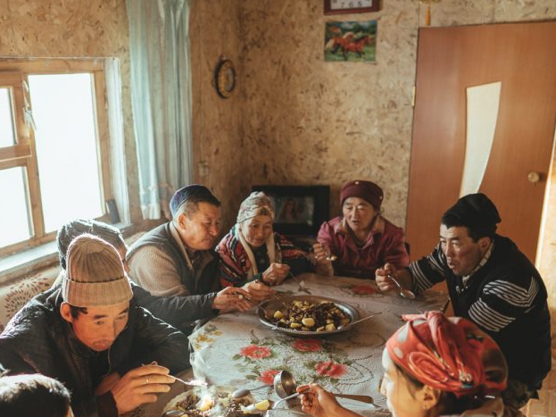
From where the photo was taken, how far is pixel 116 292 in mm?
1681

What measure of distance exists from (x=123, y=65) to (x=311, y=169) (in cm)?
205

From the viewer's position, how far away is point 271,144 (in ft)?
17.4

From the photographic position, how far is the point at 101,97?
3.80 meters

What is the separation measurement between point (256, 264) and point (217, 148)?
7.08 ft

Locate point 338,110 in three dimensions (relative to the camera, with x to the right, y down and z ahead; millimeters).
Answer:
(533, -870, 4972)

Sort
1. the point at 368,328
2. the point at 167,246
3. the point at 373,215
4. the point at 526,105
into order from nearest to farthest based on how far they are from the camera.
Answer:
the point at 368,328
the point at 167,246
the point at 373,215
the point at 526,105

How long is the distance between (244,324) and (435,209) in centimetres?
281

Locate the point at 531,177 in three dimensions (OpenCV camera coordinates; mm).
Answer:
(1916, -228, 4303)

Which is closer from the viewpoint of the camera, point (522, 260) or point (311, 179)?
point (522, 260)

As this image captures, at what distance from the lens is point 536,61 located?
4.17m

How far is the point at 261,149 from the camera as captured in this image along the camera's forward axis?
5351mm

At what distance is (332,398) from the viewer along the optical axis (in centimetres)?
160

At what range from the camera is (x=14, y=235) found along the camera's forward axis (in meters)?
3.30

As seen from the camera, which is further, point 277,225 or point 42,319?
point 277,225

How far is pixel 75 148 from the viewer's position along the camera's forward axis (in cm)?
375

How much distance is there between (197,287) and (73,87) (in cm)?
171

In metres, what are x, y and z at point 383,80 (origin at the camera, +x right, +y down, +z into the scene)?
(0.88, -1.07, 4.75)

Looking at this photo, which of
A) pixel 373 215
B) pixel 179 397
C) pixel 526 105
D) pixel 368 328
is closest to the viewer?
pixel 179 397

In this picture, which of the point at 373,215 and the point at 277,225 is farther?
the point at 277,225

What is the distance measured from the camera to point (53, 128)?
3574 mm

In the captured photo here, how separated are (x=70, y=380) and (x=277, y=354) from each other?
0.77 m

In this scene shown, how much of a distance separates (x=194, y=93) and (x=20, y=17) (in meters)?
1.80
